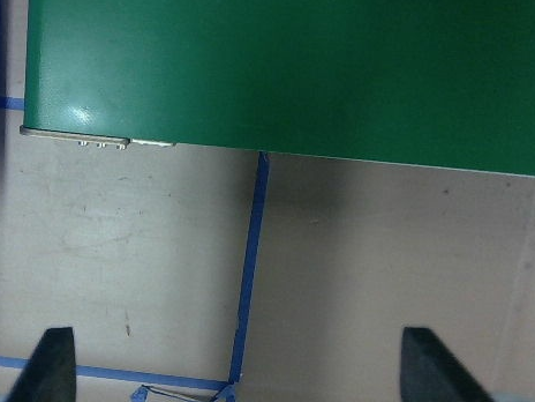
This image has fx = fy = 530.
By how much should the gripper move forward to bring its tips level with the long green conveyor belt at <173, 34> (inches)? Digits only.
9.2
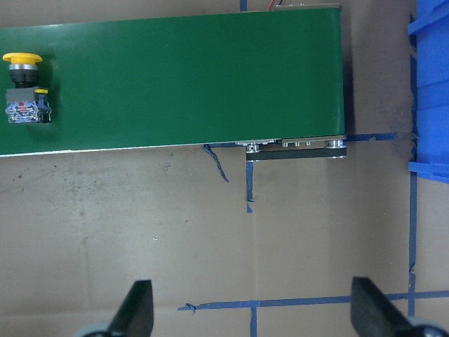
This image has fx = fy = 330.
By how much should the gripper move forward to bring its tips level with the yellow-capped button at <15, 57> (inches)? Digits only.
8.9
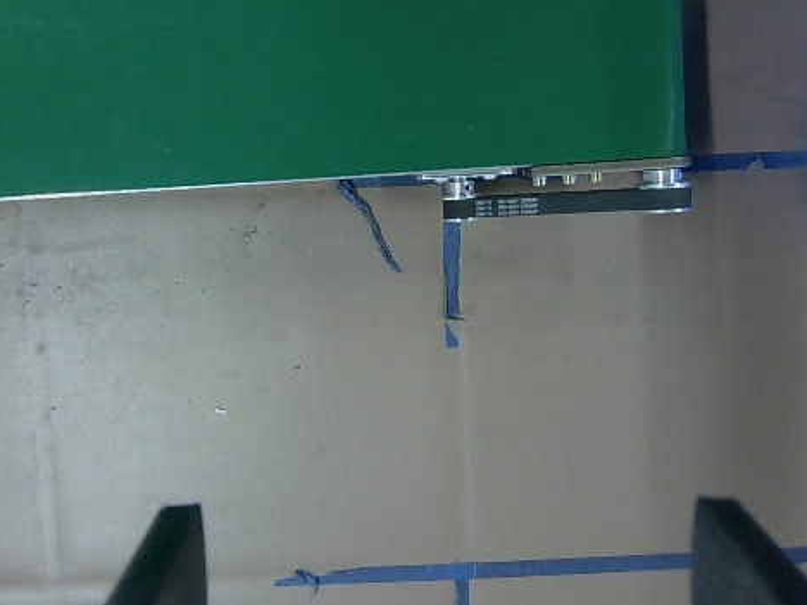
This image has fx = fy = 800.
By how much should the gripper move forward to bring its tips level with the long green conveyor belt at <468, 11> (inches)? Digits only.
9.7
